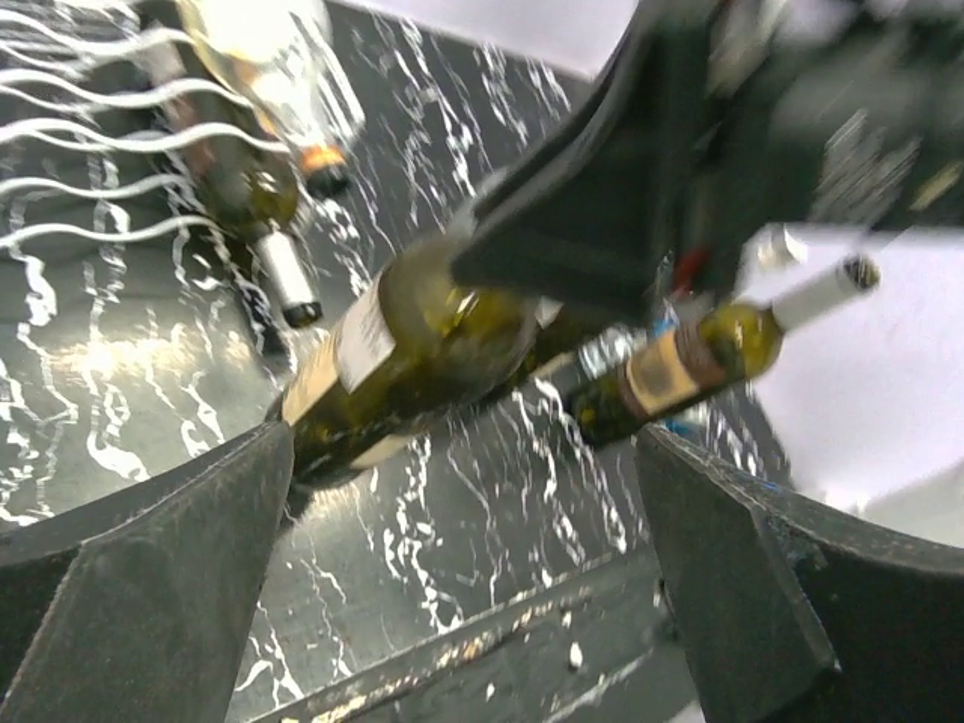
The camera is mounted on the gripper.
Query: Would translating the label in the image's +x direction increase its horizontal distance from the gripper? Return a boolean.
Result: False
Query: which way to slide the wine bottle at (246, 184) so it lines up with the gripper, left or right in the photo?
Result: Right.
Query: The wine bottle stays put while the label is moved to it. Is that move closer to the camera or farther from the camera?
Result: Farther.
